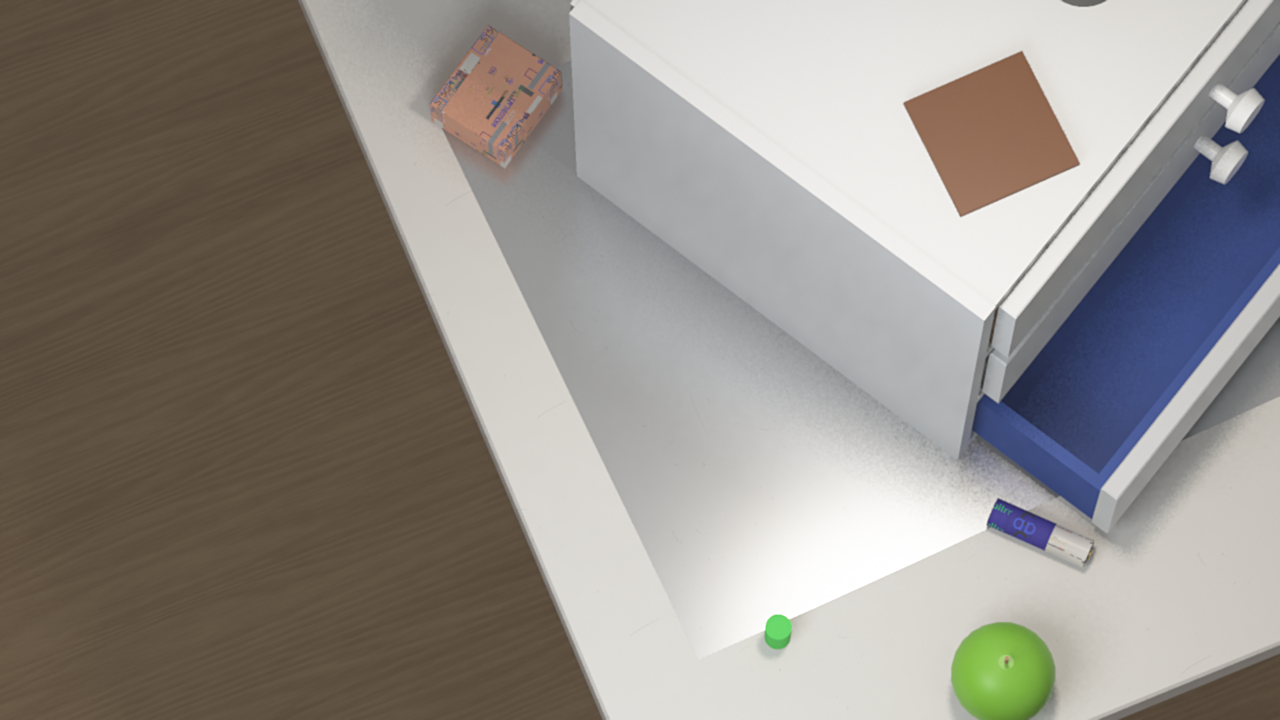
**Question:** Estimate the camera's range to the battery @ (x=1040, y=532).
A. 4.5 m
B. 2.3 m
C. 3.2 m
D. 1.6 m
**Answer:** C

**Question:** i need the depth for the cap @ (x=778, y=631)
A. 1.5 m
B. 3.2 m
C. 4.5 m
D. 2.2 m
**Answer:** B

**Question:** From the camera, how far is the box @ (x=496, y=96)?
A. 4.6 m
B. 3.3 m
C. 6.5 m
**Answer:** B

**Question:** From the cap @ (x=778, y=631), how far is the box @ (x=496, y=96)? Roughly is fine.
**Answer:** 0.4 m

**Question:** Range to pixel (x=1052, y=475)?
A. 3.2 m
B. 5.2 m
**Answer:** A

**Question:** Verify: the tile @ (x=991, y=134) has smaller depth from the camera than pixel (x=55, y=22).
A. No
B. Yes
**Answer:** B

